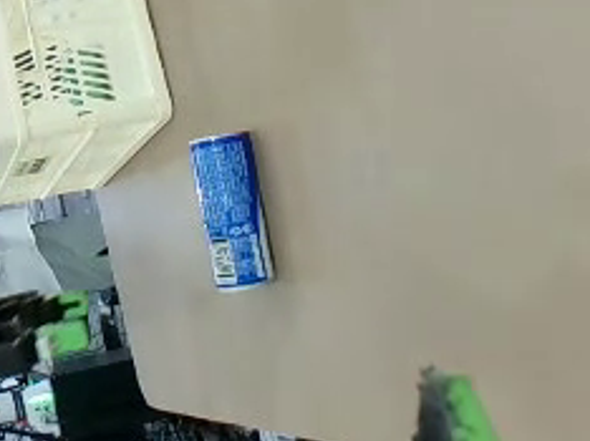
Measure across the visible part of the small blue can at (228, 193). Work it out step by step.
True size ≈ 13.2 cm
Endpoints: (220, 138), (244, 287)
Apparent size = √((244 - 220)² + (287 - 138)²) = 151 px
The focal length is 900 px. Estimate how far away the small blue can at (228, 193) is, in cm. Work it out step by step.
Distance = focal length × true size / apparent size = 900 × 13.2 / 151 = 78.7 cm
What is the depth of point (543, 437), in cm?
46.8
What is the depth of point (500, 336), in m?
0.496
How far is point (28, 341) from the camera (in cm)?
71.2
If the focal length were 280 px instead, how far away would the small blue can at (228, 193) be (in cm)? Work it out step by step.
Distance = focal length × true size / apparent size = 280 × 13.2 / 151 = 24.5 cm
